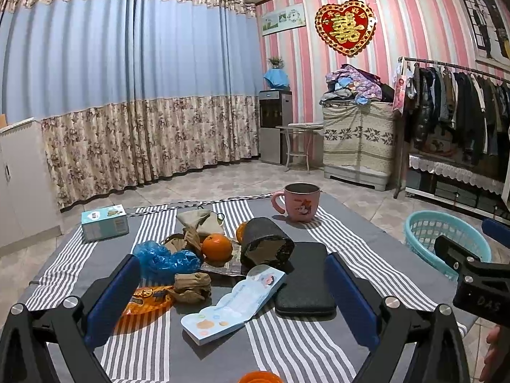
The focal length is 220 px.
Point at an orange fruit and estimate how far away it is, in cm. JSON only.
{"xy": [217, 247], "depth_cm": 33.3}
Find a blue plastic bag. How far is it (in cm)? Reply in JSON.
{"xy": [165, 258], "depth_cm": 30.0}
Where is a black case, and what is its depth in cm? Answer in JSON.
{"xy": [305, 278], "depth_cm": 28.1}
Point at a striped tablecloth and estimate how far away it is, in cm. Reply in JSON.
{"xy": [145, 354], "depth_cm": 18.6}
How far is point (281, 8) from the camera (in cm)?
237.4
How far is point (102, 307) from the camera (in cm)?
6.7
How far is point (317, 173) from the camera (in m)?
2.49
